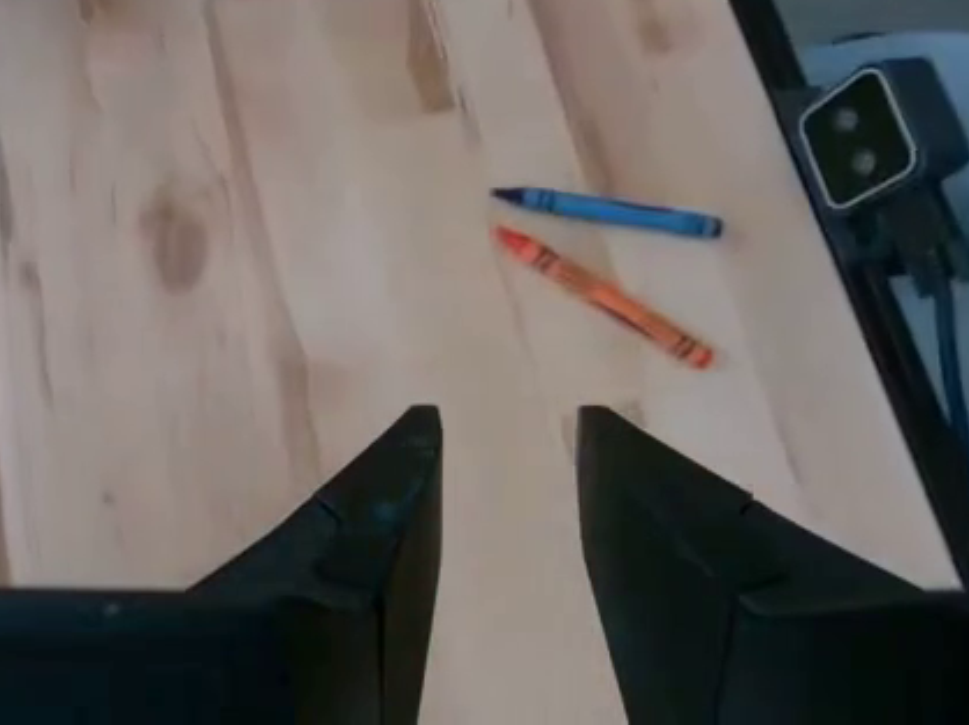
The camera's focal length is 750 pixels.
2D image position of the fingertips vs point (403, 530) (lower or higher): higher
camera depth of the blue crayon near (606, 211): 0.29 m
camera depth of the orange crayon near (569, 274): 0.28 m
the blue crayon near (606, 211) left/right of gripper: right
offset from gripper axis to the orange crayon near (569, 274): 0.03 m right, 0.03 m down
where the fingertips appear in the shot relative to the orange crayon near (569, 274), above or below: below
